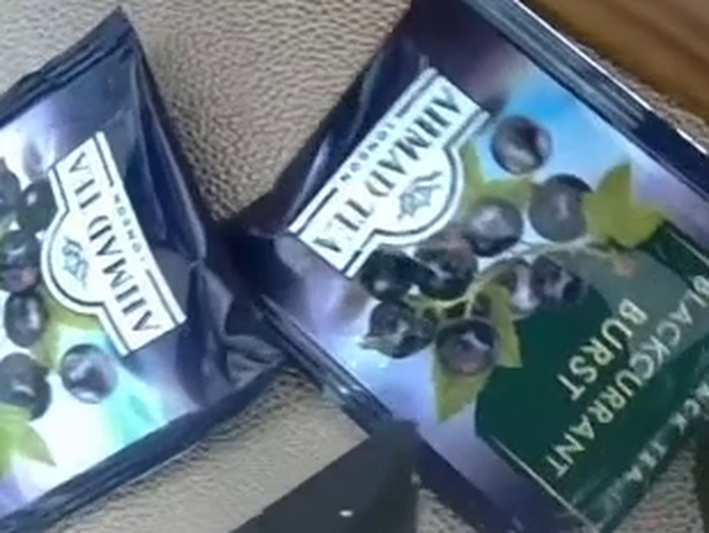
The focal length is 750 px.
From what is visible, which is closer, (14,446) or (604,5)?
(604,5)

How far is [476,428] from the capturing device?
10.8 cm

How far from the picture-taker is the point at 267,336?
4.65 inches

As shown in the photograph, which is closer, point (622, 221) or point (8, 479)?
point (622, 221)

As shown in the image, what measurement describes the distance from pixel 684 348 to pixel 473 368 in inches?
1.23

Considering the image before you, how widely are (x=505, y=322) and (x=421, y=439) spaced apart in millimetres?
21

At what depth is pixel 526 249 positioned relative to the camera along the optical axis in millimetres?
108

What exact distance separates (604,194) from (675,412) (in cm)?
3.4

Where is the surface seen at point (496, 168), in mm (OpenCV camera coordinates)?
(21, -14, 110)

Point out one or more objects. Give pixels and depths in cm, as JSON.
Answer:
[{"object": "dark tea packet", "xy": [538, 343], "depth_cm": 10.7}]

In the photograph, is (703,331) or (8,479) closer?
(703,331)

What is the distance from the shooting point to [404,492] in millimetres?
90

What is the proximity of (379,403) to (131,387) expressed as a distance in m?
0.039

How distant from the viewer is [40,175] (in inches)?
5.20

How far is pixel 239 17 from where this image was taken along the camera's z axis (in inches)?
5.35

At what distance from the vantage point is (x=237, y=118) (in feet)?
0.435

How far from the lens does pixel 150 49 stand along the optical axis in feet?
0.456

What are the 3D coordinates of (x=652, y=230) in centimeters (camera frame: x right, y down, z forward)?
(4.4, -0.5, 10.4)
